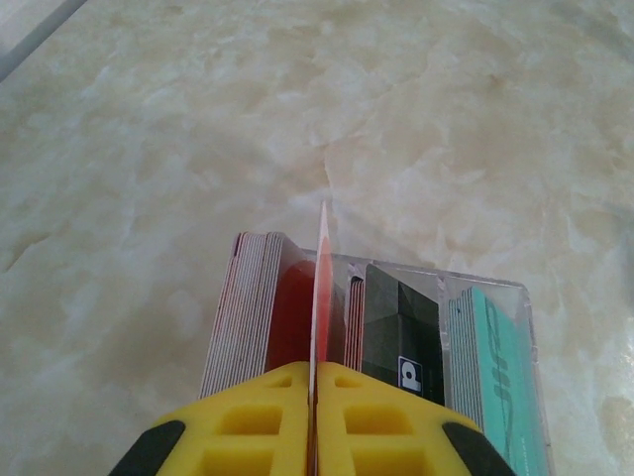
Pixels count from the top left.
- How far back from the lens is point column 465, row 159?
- 9.1 in
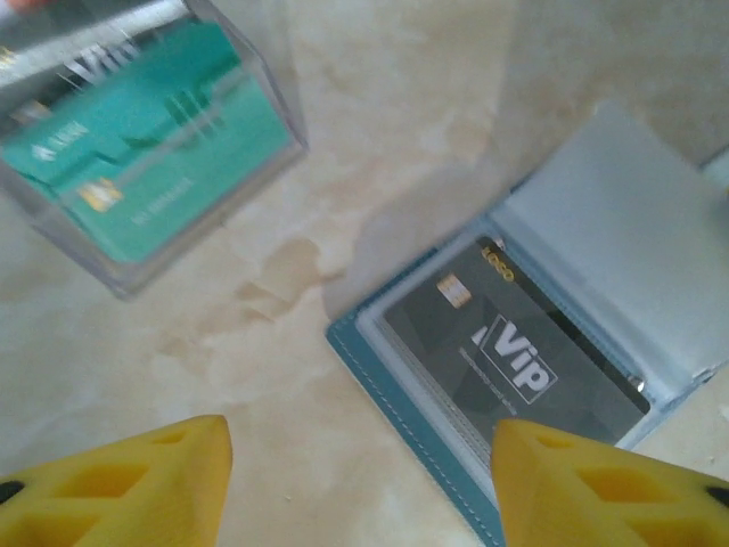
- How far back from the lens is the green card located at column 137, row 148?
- 6.6 in
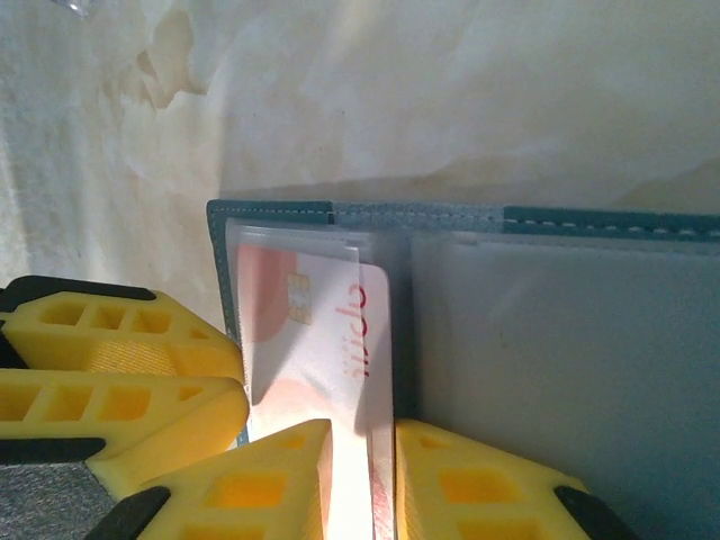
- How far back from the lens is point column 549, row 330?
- 3.1 in
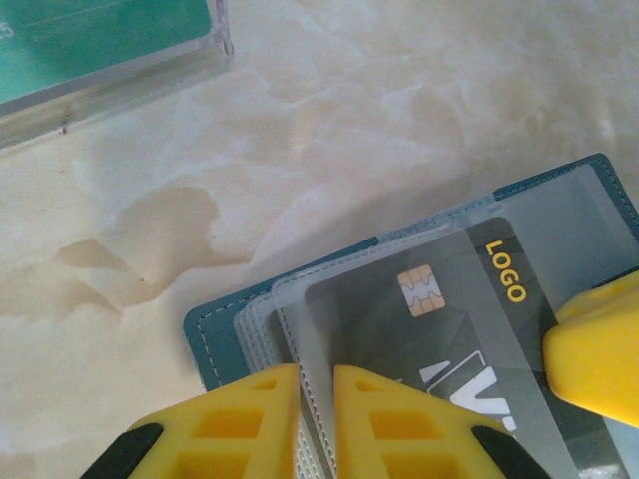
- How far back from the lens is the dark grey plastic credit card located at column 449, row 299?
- 4.5 in
